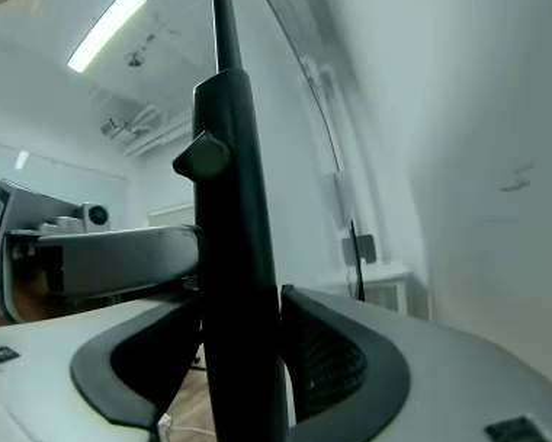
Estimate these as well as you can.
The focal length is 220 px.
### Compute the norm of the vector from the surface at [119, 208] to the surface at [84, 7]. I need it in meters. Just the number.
2.75

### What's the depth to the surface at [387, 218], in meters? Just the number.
1.92

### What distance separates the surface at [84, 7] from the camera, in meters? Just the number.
1.07

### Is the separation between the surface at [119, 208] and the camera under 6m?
yes

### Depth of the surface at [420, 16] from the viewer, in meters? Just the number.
0.40

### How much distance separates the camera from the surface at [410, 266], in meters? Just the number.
1.64

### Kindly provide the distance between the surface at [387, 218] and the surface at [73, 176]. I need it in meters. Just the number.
3.79

